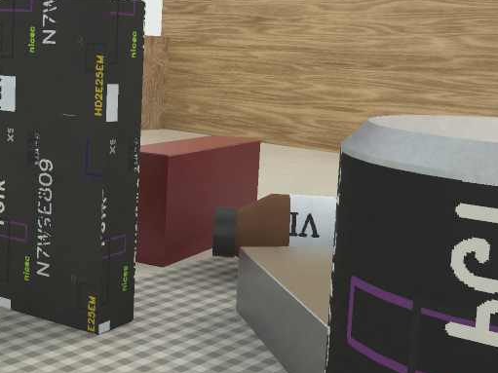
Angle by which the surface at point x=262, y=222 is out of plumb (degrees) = 27°
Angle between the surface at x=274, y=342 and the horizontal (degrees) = 90°
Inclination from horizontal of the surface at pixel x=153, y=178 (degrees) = 90°
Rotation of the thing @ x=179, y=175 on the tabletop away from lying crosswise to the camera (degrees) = 64°
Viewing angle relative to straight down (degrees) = 81°
